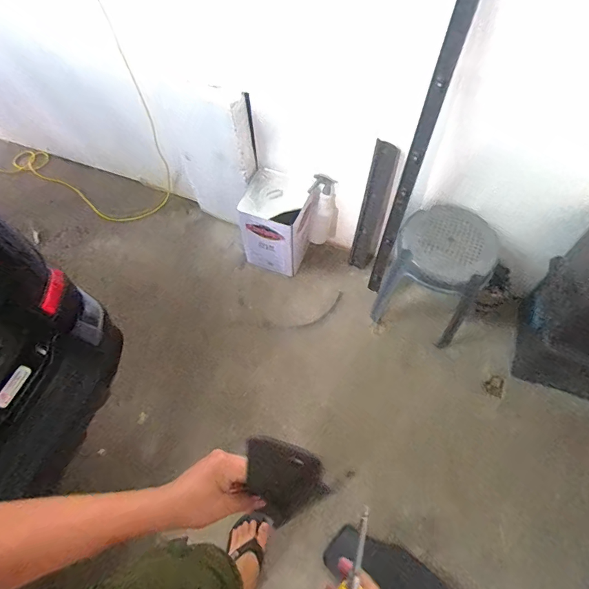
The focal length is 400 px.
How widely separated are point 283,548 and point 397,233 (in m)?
1.113

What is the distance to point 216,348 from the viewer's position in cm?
163.8

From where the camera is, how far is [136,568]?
606 millimetres

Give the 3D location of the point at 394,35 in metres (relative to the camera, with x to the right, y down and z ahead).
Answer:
(0.343, -0.890, 1.376)

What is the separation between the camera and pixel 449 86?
1047 millimetres

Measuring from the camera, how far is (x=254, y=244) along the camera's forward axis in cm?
167.6

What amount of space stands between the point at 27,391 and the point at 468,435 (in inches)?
54.00

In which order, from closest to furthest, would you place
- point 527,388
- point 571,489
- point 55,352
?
point 55,352 → point 571,489 → point 527,388

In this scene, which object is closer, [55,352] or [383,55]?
[55,352]

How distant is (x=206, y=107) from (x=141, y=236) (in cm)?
75.4

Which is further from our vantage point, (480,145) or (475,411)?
(475,411)

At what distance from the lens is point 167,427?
1493mm

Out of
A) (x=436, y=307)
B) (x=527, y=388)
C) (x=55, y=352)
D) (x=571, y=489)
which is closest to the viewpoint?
(x=55, y=352)

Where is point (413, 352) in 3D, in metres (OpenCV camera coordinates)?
(0.468, 0.231, 1.577)

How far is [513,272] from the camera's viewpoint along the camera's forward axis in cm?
156.2

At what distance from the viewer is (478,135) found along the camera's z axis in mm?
1291

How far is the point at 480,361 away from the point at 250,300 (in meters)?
0.959

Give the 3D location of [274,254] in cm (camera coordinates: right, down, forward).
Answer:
(-8.5, -16.7, 167.9)

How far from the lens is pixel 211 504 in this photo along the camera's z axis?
0.495m

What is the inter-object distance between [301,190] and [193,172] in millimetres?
583

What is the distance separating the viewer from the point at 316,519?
1.302m

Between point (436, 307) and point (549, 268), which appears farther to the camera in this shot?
point (436, 307)

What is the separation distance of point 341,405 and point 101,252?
1.345m
